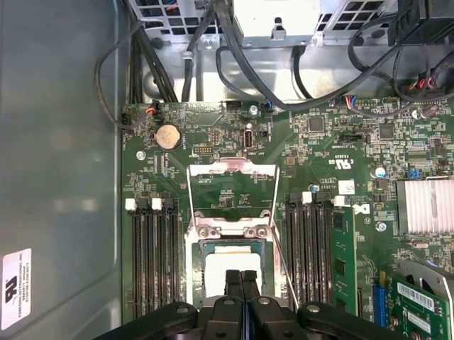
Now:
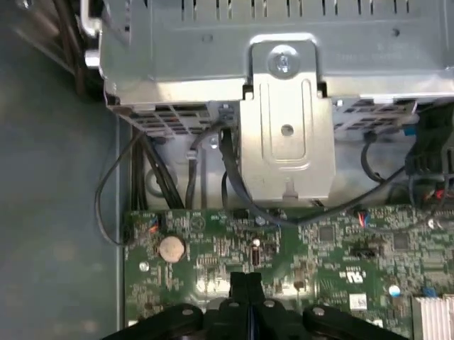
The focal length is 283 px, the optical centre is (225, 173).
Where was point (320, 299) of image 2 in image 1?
[311, 185]
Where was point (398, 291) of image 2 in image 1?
[384, 173]
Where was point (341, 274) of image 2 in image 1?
[330, 161]
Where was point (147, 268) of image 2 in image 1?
[143, 157]
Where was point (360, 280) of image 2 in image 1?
[348, 167]
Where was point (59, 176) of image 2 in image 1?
[62, 19]
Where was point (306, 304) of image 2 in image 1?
[298, 191]
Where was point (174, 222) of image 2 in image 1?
[171, 114]
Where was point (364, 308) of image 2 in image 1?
[353, 193]
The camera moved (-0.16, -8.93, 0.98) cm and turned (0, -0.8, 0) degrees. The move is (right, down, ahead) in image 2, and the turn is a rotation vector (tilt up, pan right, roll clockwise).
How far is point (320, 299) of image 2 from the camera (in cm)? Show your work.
In image 1: (311, 185)
Lens distortion: small
Without the rotation = (311, 185) rotated by (0, 0.8, 0) degrees = (315, 185)
Shift in y = 185 − 299 = -114 px
Pixels from centre = 185 − 173 = 12 px
Depth = (focal length × move down − pixels from centre × move ahead) ÷ shift = (283 × (-8.93) − 12 × 0.98) ÷ (-114) = (-2527.19 − 11.76) ÷ (-114) = -2538.95 ÷ (-114) = 22.3 cm
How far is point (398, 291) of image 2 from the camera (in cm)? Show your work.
In image 1: (384, 173)
Lens distortion: small
Without the rotation = (384, 173) rotated by (0, 0.8, 0) degrees = (389, 173)
Shift in y = 173 − 291 = -118 px
Pixels from centre = 173 − 173 = 0 px
Depth = (focal length × move down − pixels from centre × move ahead) ÷ shift = (283 × (-8.93) − 0 × 0.98) ÷ (-118) = (-2527.19 − 0) ÷ (-118) = -2527.19 ÷ (-118) = 21.4 cm
